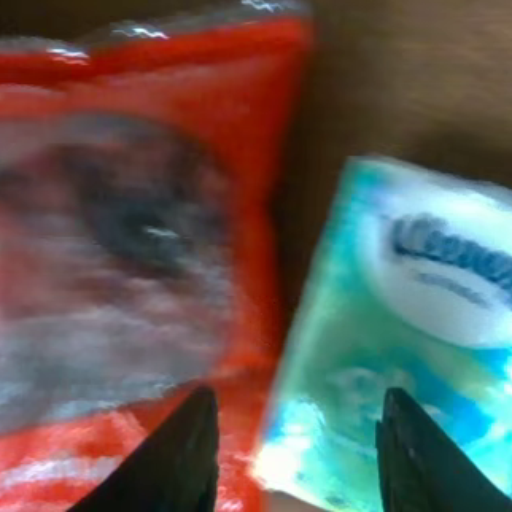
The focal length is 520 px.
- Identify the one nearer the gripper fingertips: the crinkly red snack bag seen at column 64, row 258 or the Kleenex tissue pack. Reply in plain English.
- My pick is the Kleenex tissue pack.
